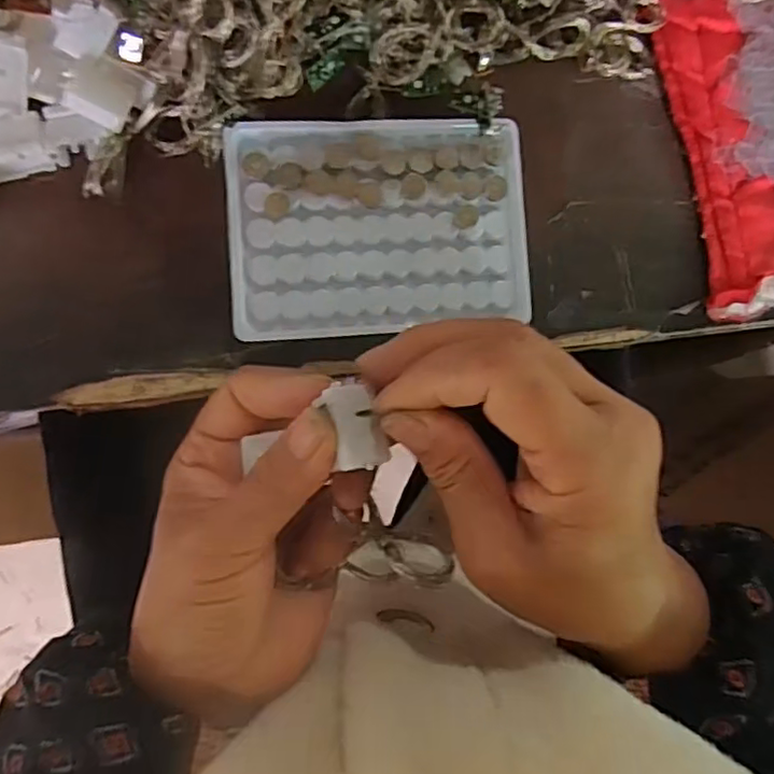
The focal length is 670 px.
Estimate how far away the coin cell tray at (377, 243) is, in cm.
29.8
